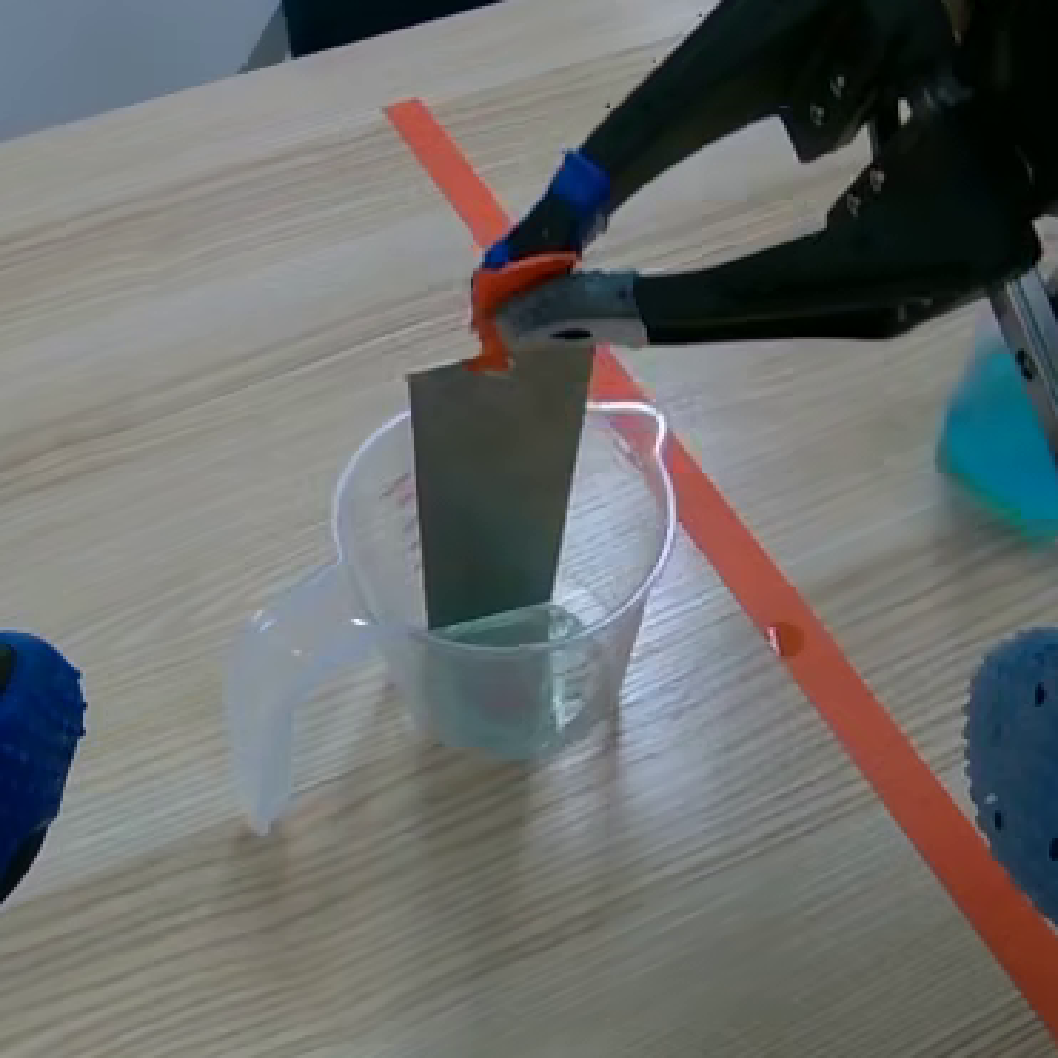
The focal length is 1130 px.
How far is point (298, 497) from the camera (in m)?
0.422
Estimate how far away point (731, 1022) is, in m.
0.313
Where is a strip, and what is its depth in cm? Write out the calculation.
Pixel: (503, 483)
Edge pixels: (418, 493), (572, 481)
Size in the image = √((572 - 418)² + (493 - 481)²) = 154 px
True size ≈ 4.0 cm
Depth = focal length × true size / size in the image = 1130 × 4.0 / 154 = 29.4 cm
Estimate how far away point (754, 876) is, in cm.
33.5
